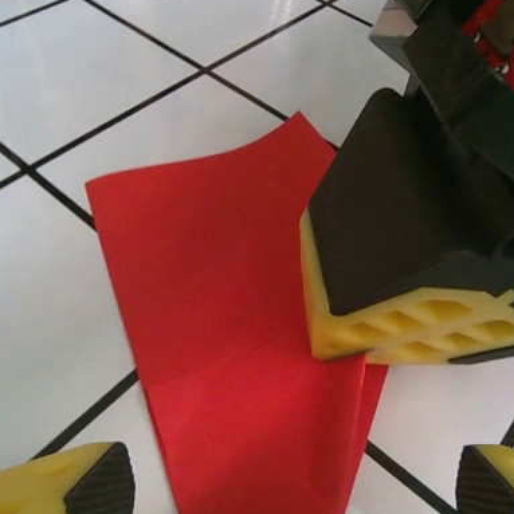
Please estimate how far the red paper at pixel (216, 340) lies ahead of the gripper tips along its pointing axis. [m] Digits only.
0.078

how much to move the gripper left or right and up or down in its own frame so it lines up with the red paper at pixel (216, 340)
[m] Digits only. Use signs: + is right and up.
-0.025, -0.024

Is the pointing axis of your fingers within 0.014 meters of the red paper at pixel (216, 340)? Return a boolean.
False

